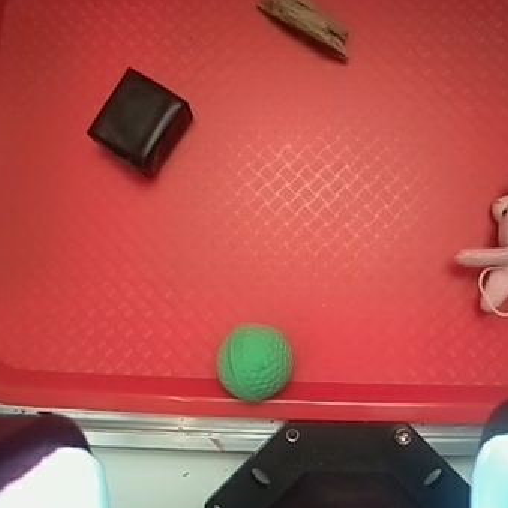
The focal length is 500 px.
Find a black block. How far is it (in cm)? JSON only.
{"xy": [141, 122], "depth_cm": 28.3}
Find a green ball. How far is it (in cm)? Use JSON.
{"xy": [255, 361], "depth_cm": 26.2}
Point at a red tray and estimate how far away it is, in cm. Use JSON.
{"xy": [313, 188], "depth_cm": 30.1}
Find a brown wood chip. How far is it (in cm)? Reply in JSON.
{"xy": [301, 23], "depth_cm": 30.1}
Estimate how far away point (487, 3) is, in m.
0.31
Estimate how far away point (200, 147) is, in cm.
30.5
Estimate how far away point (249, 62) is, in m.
0.31
